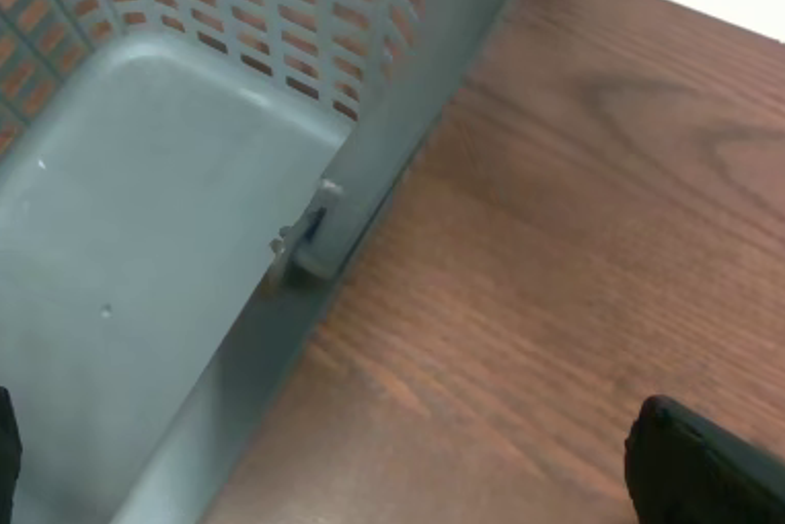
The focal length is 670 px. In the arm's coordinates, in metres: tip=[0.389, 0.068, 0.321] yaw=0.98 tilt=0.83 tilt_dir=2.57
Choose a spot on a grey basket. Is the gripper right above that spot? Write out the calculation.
Grey basket: pixel (132, 23)
Where the gripper would land: (344, 450)
Offset right in the image ≈ -0.143 m
Offset up in the image ≈ 0.271 m
Image right, in the arm's axes = (cos(yaw), sin(yaw)) = (cos(0.98), sin(0.98)) = (0.557, 0.830)
Image up, in the arm's axes = (-sin(yaw), cos(yaw)) = (-0.830, 0.557)
Move = offset right × image right + offset up × image up = -0.143 × (0.557, 0.830) + 0.271 × (-0.830, 0.557) = (-0.305, 0.032) m
New position = tip + move = (0.389, 0.068) + (-0.305, 0.032) = (0.084, 0.100) m
Length of the move = √((-0.305)² + 0.032²) = 0.307 m
Lined up (within 0.02 m)? 0.307 ≥ 0.02, so no
